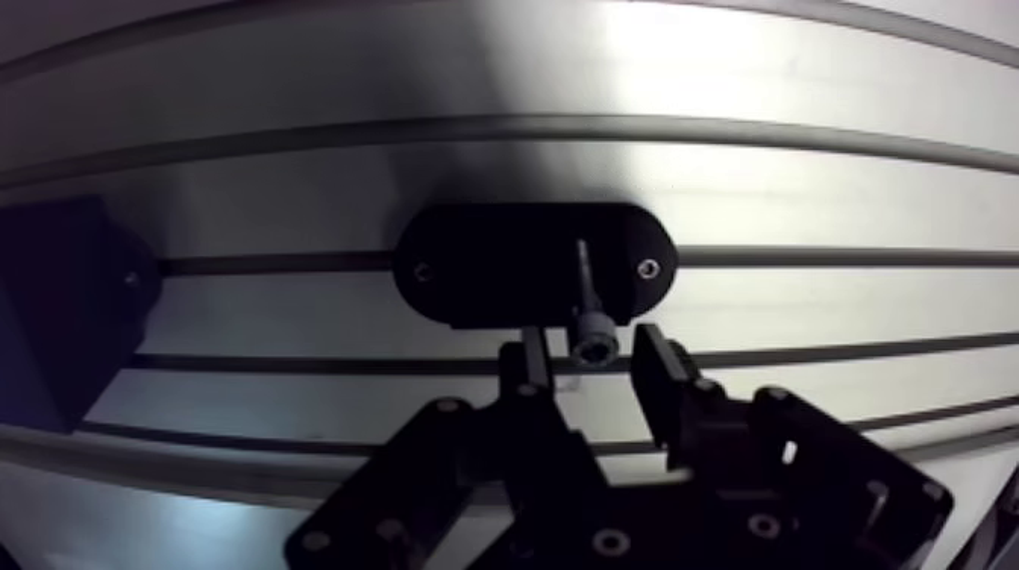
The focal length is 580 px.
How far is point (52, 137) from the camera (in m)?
0.193
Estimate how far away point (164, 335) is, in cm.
24.0
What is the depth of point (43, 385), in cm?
16.9
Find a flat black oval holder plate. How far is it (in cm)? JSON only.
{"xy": [485, 266], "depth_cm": 20.7}
